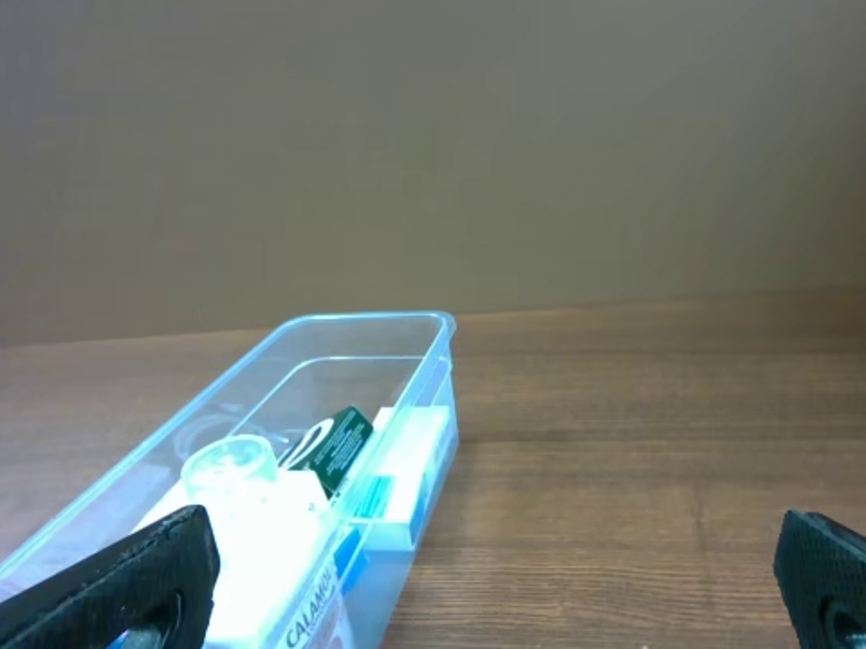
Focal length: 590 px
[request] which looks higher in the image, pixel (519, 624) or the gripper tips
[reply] The gripper tips
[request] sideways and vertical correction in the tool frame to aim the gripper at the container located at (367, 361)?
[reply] Left: 0.108 meters, then down: 0.132 meters
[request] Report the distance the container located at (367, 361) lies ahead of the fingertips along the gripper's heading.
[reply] 0.305 meters
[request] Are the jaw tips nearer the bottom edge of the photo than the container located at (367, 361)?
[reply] Yes
